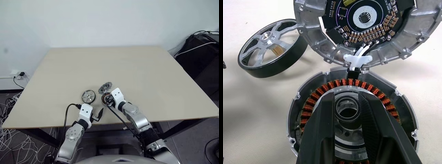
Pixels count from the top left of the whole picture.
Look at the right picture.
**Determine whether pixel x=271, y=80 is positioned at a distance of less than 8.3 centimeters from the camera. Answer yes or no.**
no

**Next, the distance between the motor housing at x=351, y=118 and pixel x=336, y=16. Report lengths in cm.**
7.2 centimeters

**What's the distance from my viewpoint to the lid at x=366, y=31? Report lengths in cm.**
9.7 centimeters

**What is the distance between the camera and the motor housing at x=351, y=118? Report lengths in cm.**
9.9 centimeters

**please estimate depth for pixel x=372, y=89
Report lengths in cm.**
12.1 centimeters

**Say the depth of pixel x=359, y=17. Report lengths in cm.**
9.0 centimeters

